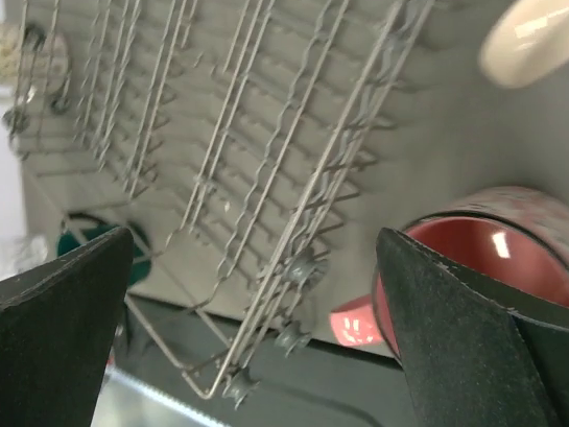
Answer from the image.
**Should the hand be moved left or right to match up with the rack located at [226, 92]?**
left

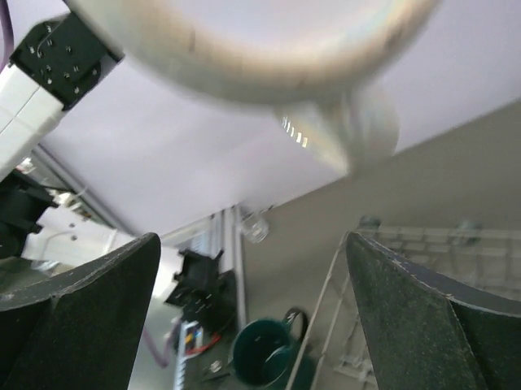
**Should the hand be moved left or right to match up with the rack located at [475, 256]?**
right

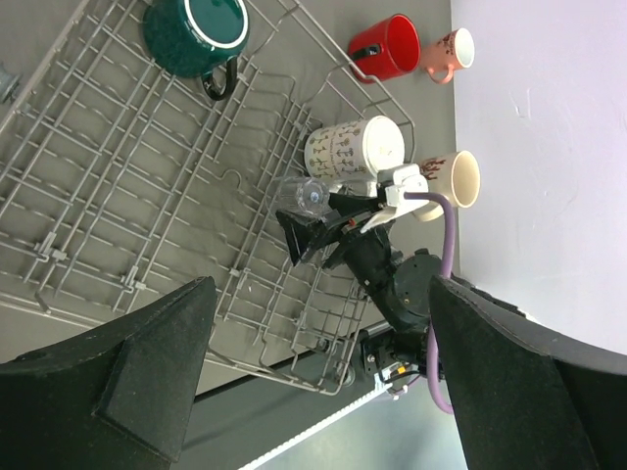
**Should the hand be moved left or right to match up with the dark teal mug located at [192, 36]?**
left

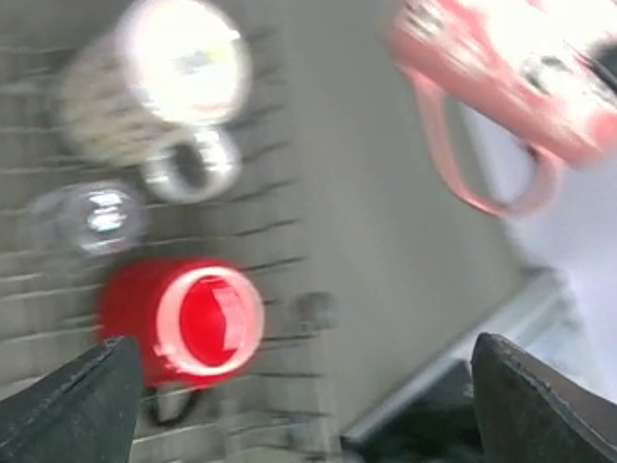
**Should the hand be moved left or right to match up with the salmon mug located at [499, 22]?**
right

